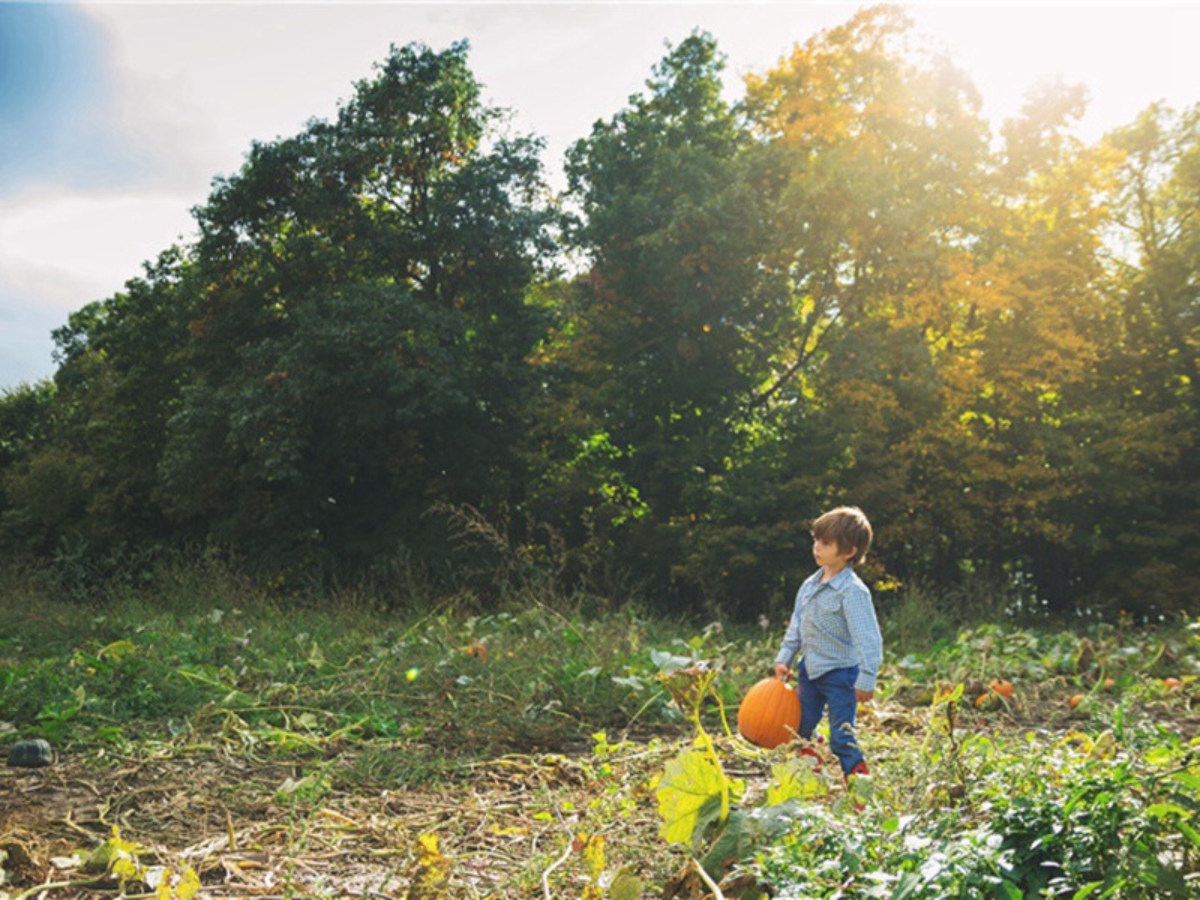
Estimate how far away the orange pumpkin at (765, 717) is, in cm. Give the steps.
Endpoints: (770, 677), (769, 748)
Physical size ≈ 28.8 cm
Apparent size = sqrt((770 - 769)^2 + (748 - 677)^2) = 71 px
Focal length ≈ 1020 px
Depth = focal length * physical size / apparent size = 1020 * 28.8 / 71 = 413.7 cm
